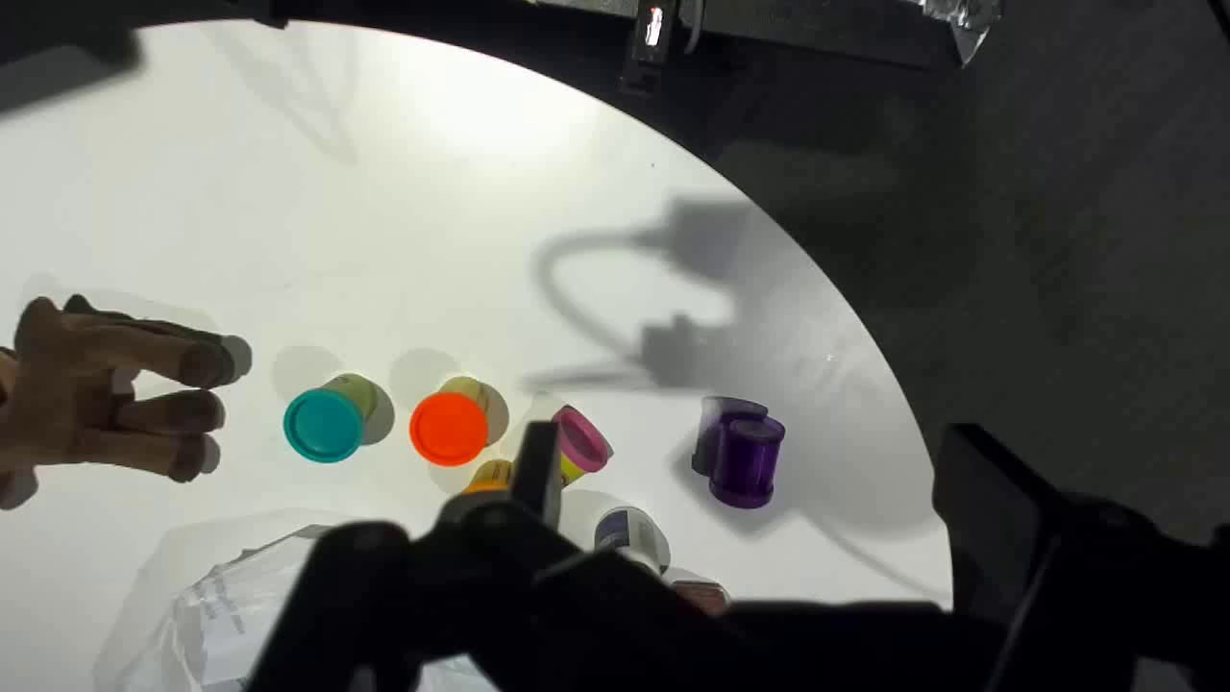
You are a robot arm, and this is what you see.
the purple cylinder at (741, 481) span across:
4.0 centimetres
the purple cylinder at (741, 481) end-to-end length:
6.2 centimetres
the purple cylinder at (741, 481) depth:
49.0 centimetres
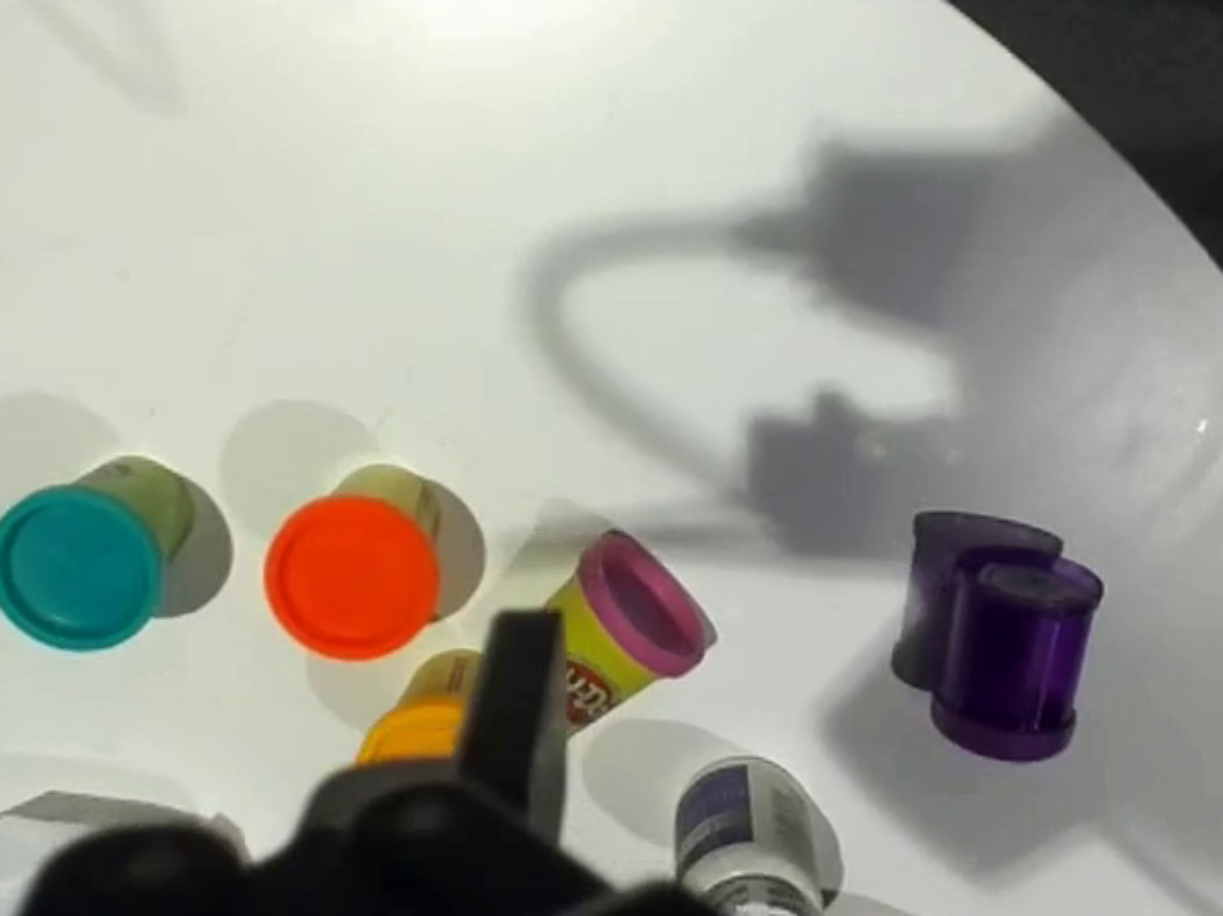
the purple cylinder at (1024, 606) depth:
46.4 centimetres
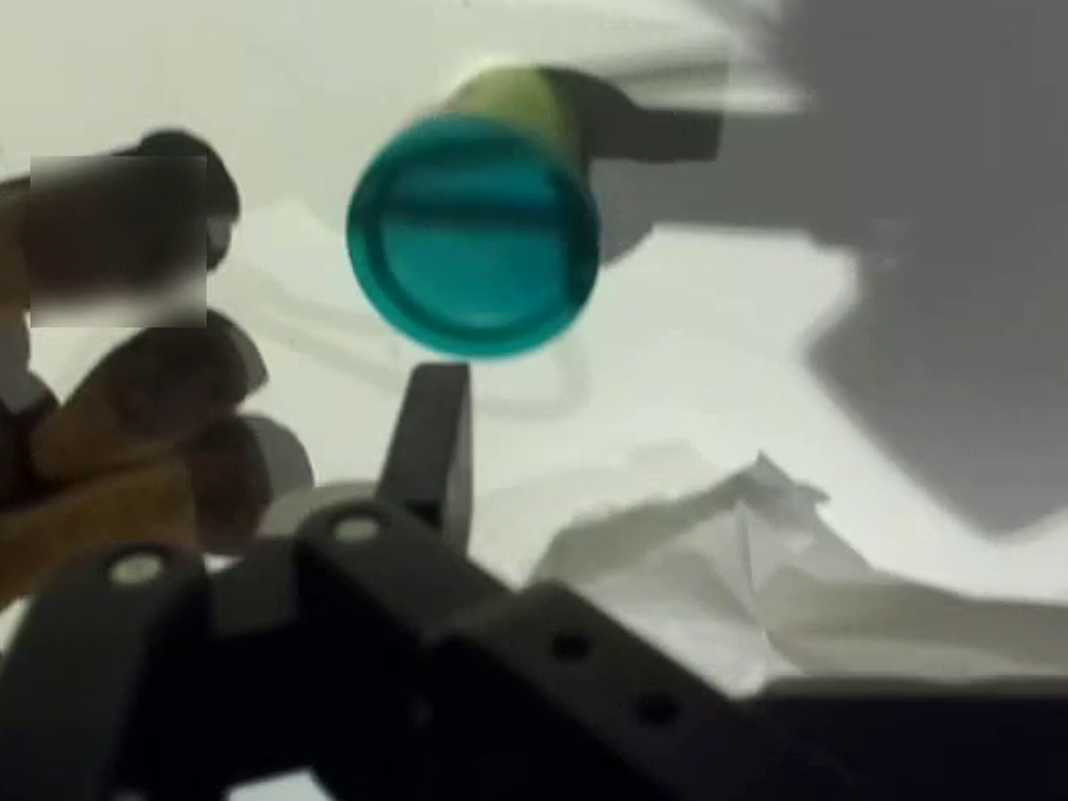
the teal-topped container depth:
24.3 centimetres
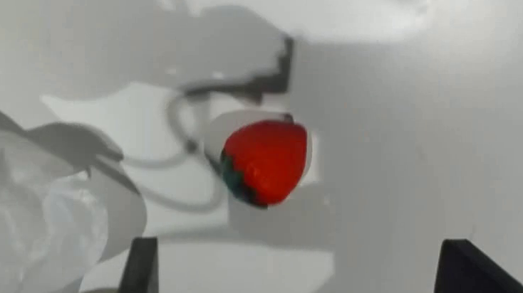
the white plastic bag depth:
27.5 centimetres
